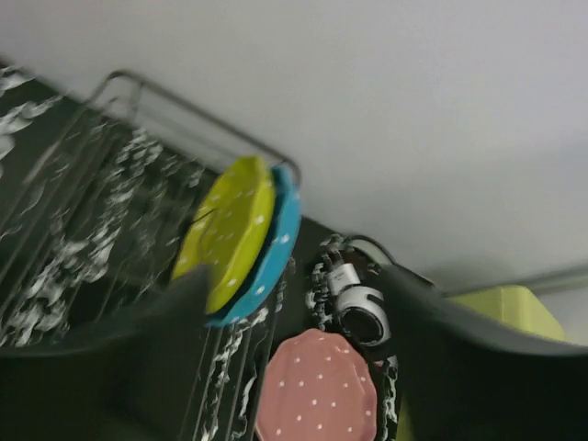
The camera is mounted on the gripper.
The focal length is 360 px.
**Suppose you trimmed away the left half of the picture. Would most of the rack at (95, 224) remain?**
No

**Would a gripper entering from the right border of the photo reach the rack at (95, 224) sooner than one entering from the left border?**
No

